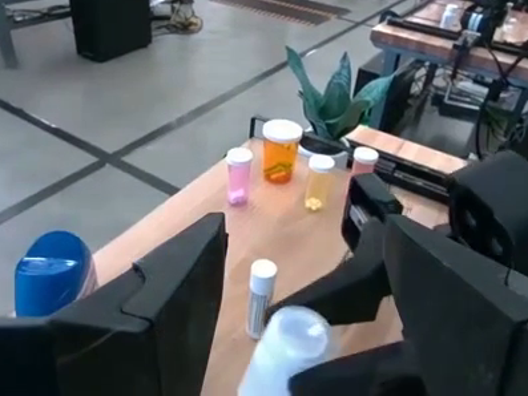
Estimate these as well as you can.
Prompt: Is the gripper's fingertip position past the small yellow bottle after moving 5.8 in forward?
Response: no

Prompt: Does moving the gripper forward 3.7 in result in the fingertips passing the white-capped labelled vial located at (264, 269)?
Response: no

Prompt: Tell me whether the small yellow bottle needs to go down or up in the image to reach the white-capped labelled vial.
Response: down

Prompt: From the gripper, is the small yellow bottle toward the right or left edge of the image?
Response: right

Prompt: Should the gripper move right or left so that it ends up farther from the white-capped labelled vial?
Response: right

